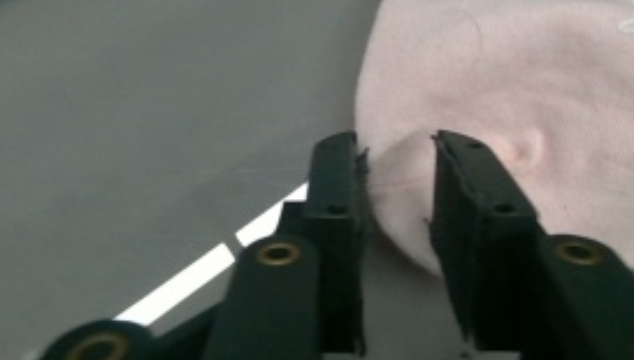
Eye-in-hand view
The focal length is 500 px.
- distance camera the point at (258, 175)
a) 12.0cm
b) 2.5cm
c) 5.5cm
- a)
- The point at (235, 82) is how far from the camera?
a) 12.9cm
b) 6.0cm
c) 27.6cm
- a)
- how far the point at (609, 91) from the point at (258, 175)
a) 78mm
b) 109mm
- a)
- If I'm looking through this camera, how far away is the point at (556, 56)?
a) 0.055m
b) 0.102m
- b)
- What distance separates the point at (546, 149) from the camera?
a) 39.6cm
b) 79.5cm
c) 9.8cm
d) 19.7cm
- c)
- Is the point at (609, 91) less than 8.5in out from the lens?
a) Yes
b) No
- a)
